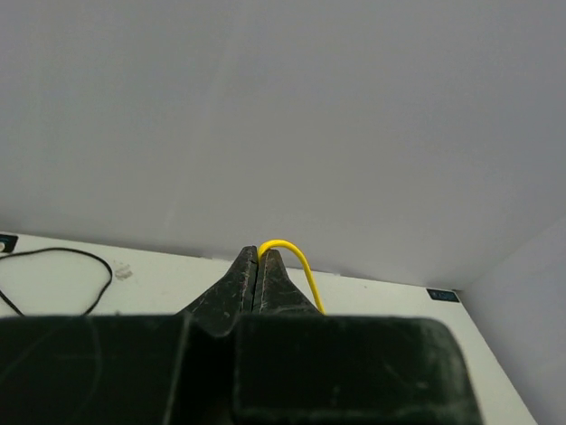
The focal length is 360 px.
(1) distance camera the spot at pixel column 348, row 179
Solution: The depth of the spot at pixel column 348, row 179 is 599 millimeters.
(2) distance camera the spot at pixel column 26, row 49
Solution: The depth of the spot at pixel column 26, row 49 is 362 millimeters.
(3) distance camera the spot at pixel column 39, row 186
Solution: The depth of the spot at pixel column 39, row 186 is 481 millimeters.
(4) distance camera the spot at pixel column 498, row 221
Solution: The depth of the spot at pixel column 498, row 221 is 777 millimeters.
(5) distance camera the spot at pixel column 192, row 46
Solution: The depth of the spot at pixel column 192, row 46 is 397 millimeters.
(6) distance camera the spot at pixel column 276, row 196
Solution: The depth of the spot at pixel column 276, row 196 is 592 millimeters.
